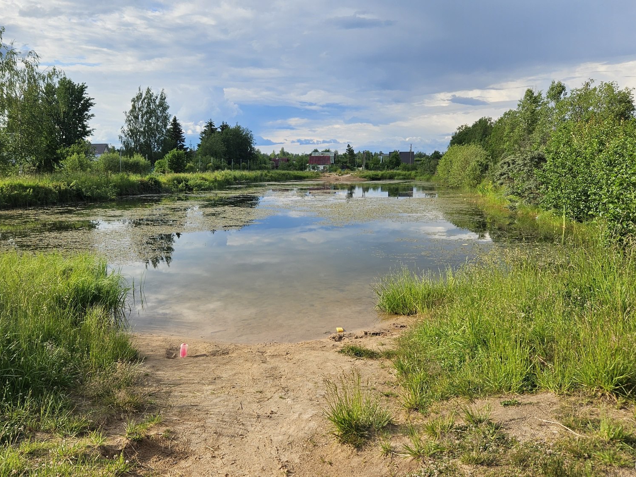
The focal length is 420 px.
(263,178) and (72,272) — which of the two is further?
(263,178)

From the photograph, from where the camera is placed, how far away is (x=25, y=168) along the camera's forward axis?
27.0 m

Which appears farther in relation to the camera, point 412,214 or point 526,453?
point 412,214

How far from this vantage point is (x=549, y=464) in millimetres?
2505

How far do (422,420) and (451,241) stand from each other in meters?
11.0

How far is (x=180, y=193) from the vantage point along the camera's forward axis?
35323 mm

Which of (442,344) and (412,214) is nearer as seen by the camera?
(442,344)

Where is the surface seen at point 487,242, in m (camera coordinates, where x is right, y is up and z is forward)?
(5.21, -0.14, 13.45)

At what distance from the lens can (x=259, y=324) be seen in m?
6.74

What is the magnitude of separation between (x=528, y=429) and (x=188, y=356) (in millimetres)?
3739

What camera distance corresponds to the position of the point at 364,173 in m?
77.0

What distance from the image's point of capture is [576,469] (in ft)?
8.03

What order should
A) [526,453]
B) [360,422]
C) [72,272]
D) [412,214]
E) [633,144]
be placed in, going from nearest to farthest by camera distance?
[526,453], [360,422], [72,272], [633,144], [412,214]

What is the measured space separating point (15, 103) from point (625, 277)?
1250 inches

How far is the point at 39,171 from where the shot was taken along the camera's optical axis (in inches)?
1102

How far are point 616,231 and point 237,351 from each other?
6505 millimetres

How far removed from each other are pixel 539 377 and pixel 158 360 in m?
3.93

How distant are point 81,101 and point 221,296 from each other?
4841cm

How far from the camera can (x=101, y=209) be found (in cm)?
2174

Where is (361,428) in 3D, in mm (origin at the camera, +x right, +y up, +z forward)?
(315, -1396, 3145)

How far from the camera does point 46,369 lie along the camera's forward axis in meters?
3.49

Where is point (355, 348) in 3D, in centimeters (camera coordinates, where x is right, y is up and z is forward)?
(44, -134, 520)

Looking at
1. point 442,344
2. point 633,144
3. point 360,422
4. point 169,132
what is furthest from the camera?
point 169,132
